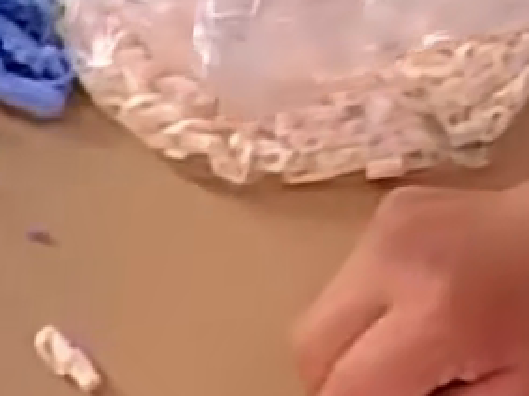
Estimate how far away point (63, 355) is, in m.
0.412
